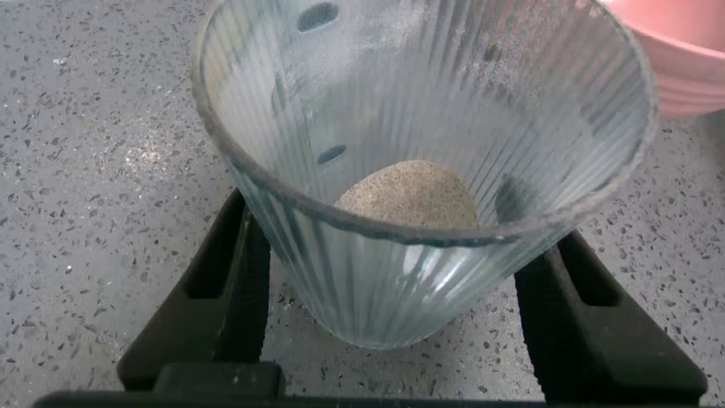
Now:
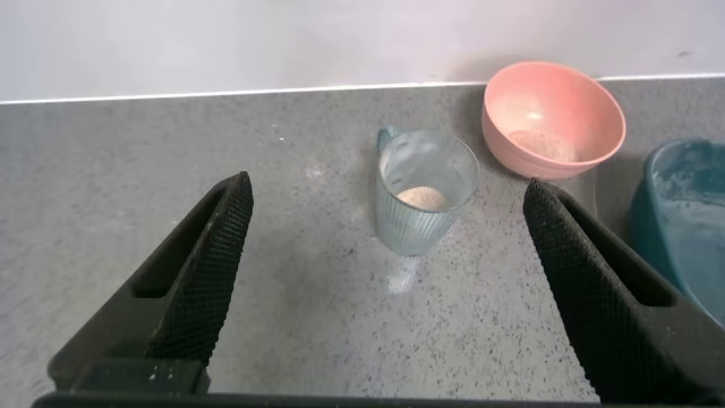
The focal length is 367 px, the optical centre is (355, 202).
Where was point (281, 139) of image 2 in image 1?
[71, 89]
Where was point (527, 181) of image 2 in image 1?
hidden
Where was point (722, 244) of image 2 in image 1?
out of view
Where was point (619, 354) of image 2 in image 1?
on the gripper
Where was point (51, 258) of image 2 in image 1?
out of view
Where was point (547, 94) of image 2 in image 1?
out of view
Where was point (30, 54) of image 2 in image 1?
out of view
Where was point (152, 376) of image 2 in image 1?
on the gripper
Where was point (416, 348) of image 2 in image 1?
out of view
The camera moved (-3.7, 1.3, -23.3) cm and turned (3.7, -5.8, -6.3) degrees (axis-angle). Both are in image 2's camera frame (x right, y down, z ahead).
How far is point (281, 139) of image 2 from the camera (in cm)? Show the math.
Same point in image 1: (71, 89)
Lens distortion: small
Corrected for the turn = (71, 89) rotated by (-3.7, 5.8, 6.3) degrees = (142, 95)
Parallax in x = 142 - 281 = -139 px
Pixels from centre = 142 - 355 = -213 px
Depth = (focal length * move right - pixels from centre * move ahead) / parallax = (367 * (-3.7) - (-213) * (-23.3)) / (-139) = (-1357.9 - 4962.9) / (-139) = -6320.8 / (-139) = 45.5 cm
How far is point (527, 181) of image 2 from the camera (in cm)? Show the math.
Same point in image 1: hidden, so can't triangulate
Depth ~ 42.5 cm
